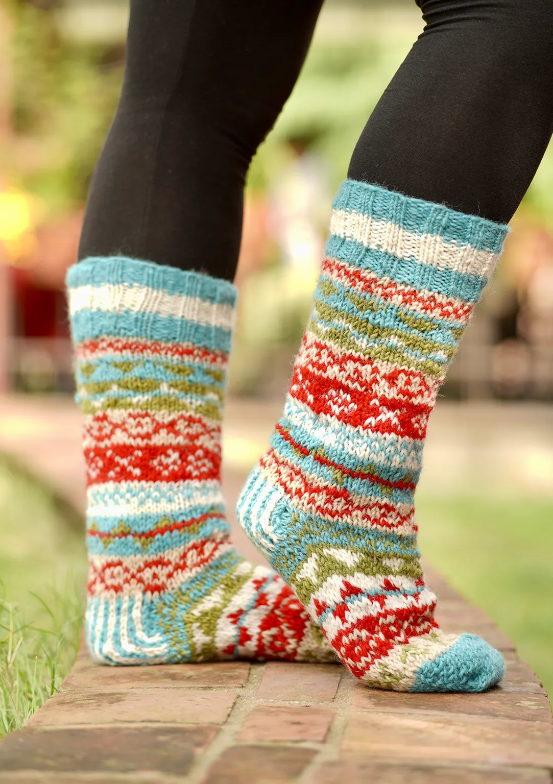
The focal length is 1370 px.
The estimate for the length of the ribbed sock cuff at <414, 241> is 0.118 m.
Measured from the camera, the turquoise toe cap is 0.971 m away.
Taking its longest dimension, the sock with turquoise toe at <375, 439> measures about 0.346 m.
Measured across, the sock with turquoise toe at <375, 439> comes to 0.106 m.
The sock with turquoise toe at <375, 439> is at a depth of 0.967 m.
Between the turquoise toe cap at <462, 668> and the sock with turquoise toe at <375, 439>, the distance is 0.173 m.
